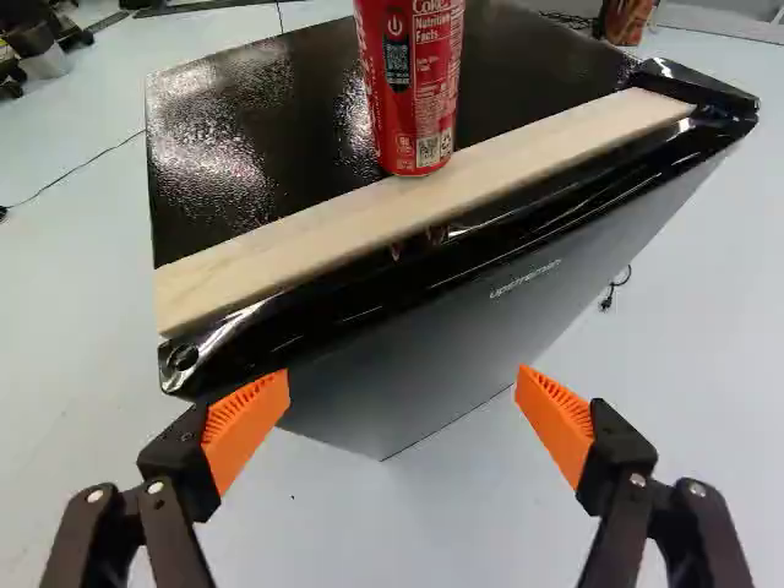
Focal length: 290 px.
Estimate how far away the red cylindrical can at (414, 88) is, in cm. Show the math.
True size: about 5.3 cm
Edges: (368, 88), (457, 88)
Size in pixels = 457 - 368 = 89 px
Depth = focal length * true size / size in pixels = 290 * 5.3 / 89 = 17.3 cm
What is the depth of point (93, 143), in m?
1.749
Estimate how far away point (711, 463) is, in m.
0.798
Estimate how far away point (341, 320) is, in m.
0.185
